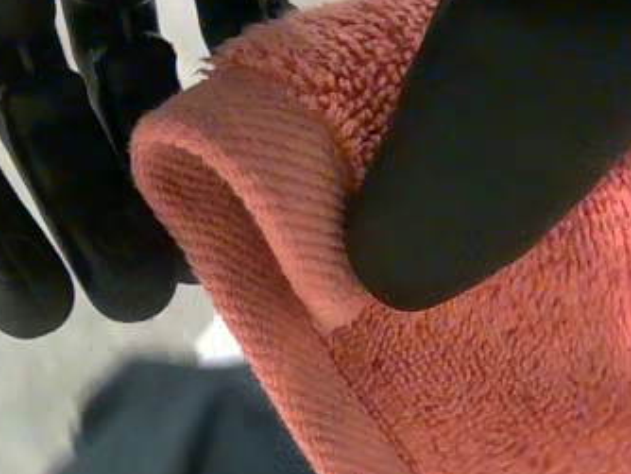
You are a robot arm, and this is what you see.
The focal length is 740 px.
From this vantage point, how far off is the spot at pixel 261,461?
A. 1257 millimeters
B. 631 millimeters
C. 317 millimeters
C
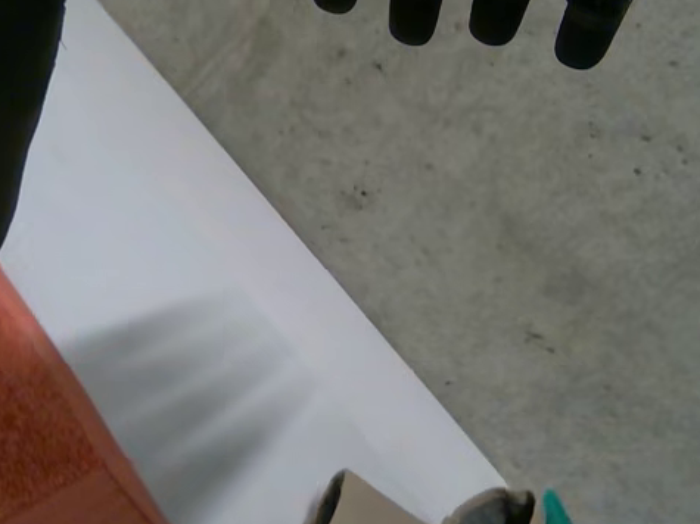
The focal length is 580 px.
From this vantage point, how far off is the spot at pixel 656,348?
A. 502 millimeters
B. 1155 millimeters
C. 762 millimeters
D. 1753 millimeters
A
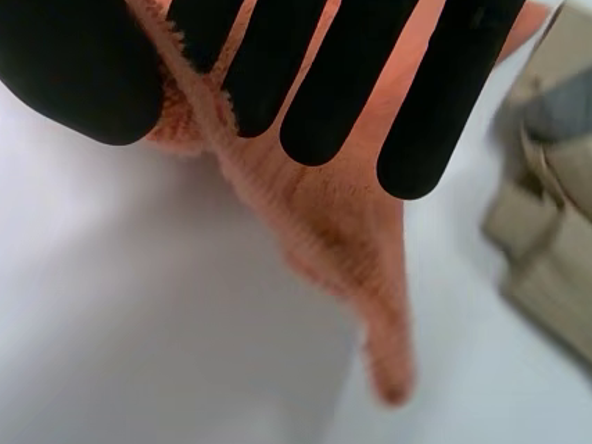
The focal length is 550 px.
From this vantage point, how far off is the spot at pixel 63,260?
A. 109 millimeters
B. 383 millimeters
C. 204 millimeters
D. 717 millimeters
C
